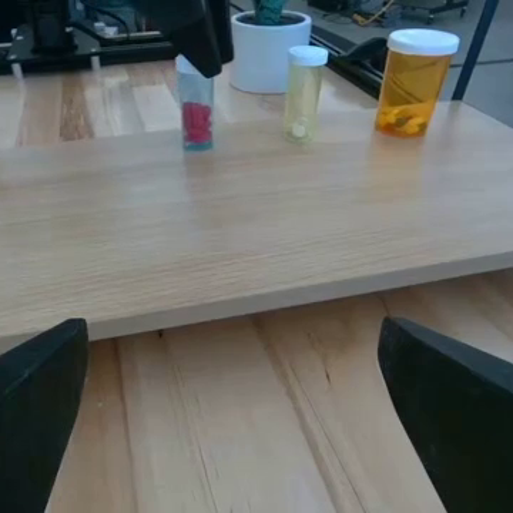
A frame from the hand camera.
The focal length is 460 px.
To nudge the yellowish bottle @ (305, 91) with the gripper, which way should the gripper head, left or right, from the camera's view? Right.
Is it false that the larger orange bottle @ (415, 83) sits left of the photo's centre? Yes.
If x increases rightward in the image, is the image x of the yellowish bottle @ (305, 91) minus the image x of the small pink bottle @ (198, 120) negative or positive? Positive.
For a person standing where the camera is and facing the same way, which hand, right or left, is farther from the larger orange bottle @ (415, 83)? Left.
